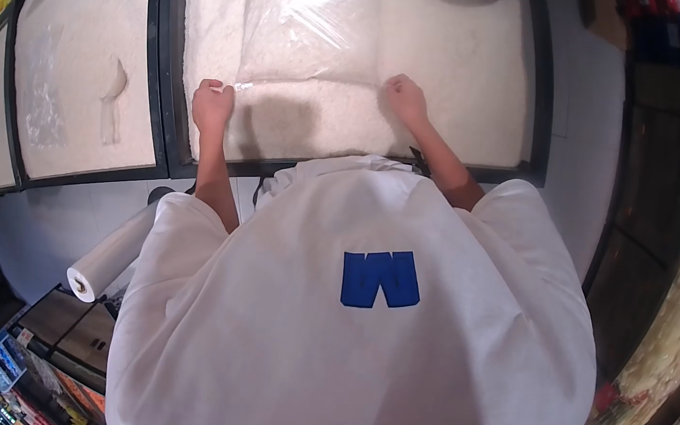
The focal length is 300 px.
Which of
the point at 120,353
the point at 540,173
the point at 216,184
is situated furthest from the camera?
the point at 540,173

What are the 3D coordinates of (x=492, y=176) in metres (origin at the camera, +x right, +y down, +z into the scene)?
(0.356, -0.084, 0.613)

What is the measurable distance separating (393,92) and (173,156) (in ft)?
1.451

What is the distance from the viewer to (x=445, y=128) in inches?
22.39

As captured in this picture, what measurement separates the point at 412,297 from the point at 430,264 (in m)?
0.034

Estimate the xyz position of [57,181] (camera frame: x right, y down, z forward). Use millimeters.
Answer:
(-746, -91, 507)

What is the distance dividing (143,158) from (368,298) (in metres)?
0.622

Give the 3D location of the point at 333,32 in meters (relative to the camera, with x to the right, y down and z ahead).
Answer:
(-0.004, -0.305, 0.432)

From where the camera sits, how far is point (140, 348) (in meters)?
0.141

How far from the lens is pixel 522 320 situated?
169 millimetres

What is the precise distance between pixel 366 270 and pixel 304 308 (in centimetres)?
5.3

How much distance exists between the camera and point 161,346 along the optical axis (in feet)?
0.479

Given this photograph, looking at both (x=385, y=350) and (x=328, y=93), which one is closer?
(x=385, y=350)

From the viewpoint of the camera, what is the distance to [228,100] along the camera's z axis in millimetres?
438

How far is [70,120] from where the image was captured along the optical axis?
1.653 ft

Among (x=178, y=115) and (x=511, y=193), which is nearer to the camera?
(x=511, y=193)

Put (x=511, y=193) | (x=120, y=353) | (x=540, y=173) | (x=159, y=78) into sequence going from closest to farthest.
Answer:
(x=120, y=353) < (x=511, y=193) < (x=159, y=78) < (x=540, y=173)

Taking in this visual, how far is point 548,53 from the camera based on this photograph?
1.376 ft

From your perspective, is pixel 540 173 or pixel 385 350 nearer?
pixel 385 350

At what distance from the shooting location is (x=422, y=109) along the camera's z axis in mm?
473

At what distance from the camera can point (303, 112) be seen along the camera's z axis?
51.4 cm

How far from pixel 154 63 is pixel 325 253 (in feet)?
1.759

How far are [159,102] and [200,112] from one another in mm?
157
